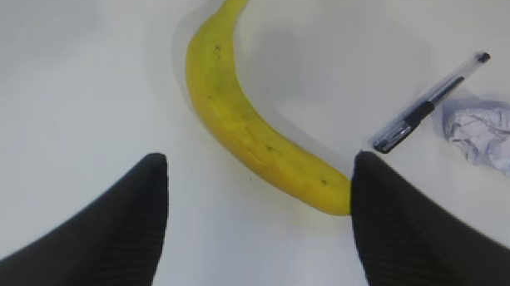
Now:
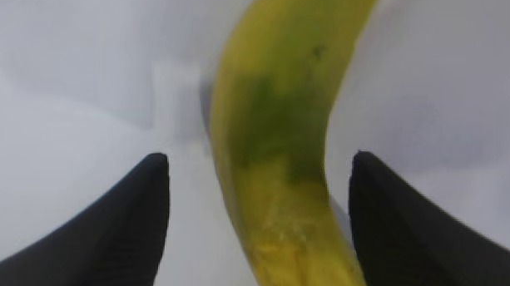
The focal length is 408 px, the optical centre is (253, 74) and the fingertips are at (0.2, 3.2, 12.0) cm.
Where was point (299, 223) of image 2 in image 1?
[240, 113]
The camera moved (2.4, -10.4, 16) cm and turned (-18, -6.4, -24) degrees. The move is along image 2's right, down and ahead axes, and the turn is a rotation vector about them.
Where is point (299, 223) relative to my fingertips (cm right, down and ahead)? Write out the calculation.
In image 1: (240, 113)
Lens distortion: small
With the camera's turn undone = (240, 113) rotated by (18, 6.4, 24) degrees = (297, -12)
Shift in y = -12 − 223 = -235 px
Pixels from centre = -12 − 74 = -86 px
Depth = (focal length × move down − pixels from centre × move ahead) ÷ shift = (408 × (-10.4) − (-86) × 16) ÷ (-235) = (-4243.2 − (-1376)) ÷ (-235) = -2867.2 ÷ (-235) = 12.2 cm
Right of the camera = (x − centre x) × depth ÷ focal length = (299 − 253) × 12.2 ÷ 408 = 1.4 cm
Down from the camera = (y − centre y) × depth ÷ focal length = (223 − 74) × 12.2 ÷ 408 = 4.5 cm
Offset = (right, down, depth) − fingertips = (1.4, 4.5, 12.2) − (0.2, 3.2, 12.0) = (1.2, 1.3, 0.2) cm
If I closed now, would that point be between the fingertips? maybe
